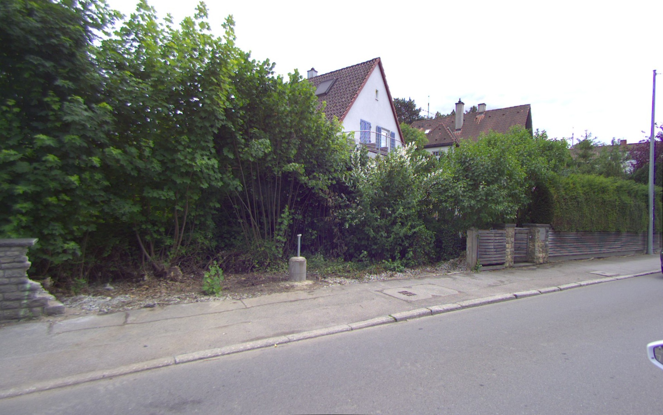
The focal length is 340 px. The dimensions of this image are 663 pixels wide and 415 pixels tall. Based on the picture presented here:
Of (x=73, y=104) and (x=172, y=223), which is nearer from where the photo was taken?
(x=73, y=104)

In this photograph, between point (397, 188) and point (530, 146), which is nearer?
point (397, 188)

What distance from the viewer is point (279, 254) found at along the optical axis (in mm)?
9944

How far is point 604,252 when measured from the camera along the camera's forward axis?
1403 cm

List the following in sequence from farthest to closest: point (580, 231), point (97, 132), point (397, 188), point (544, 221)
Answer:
1. point (580, 231)
2. point (544, 221)
3. point (397, 188)
4. point (97, 132)

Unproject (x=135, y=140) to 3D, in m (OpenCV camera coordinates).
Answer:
(-3.92, -1.32, 6.73)

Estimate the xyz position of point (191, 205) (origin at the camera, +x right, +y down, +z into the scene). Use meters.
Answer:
(-3.28, -0.10, 7.81)

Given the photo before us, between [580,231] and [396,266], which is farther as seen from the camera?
[580,231]

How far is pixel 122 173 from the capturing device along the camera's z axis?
6.34m

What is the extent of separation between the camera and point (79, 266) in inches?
268

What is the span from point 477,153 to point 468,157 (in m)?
0.29

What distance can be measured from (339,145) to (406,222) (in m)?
3.44

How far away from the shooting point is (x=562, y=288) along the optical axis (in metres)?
7.51

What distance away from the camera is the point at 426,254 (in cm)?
981

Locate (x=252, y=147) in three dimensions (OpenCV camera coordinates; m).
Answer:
(-1.69, -1.24, 7.02)

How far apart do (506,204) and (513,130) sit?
3.55 m

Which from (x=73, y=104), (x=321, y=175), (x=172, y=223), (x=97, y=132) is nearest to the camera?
(x=73, y=104)

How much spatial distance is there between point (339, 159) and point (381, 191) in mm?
1577

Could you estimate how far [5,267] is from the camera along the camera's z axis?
4.24 metres

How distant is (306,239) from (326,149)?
2.64 meters

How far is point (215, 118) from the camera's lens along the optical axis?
24.0 ft

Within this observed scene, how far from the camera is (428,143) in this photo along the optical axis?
94.3 feet

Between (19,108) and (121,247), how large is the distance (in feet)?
10.1
